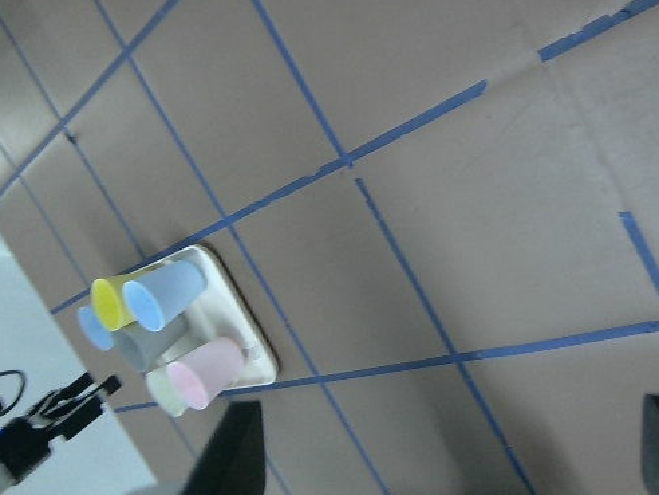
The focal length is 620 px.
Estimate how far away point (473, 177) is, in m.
0.554
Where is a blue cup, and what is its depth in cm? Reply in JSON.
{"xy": [161, 293], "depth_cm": 81.5}
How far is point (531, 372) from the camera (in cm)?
60.7
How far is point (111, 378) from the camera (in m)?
0.893
